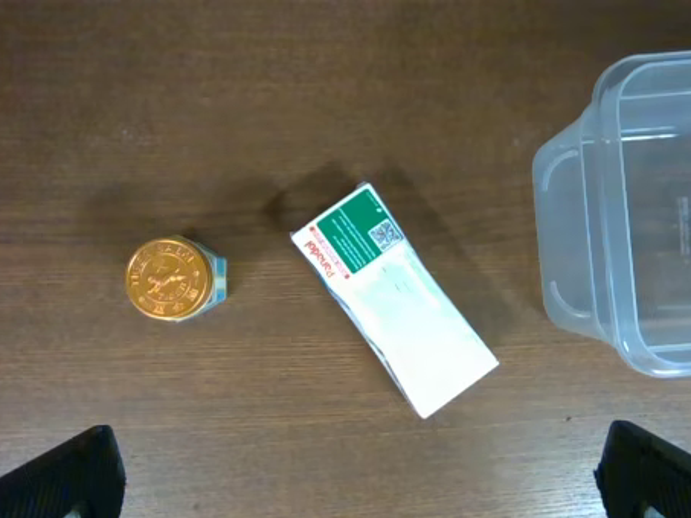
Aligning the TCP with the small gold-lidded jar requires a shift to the left.
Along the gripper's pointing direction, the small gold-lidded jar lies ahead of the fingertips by 13.7 centimetres.
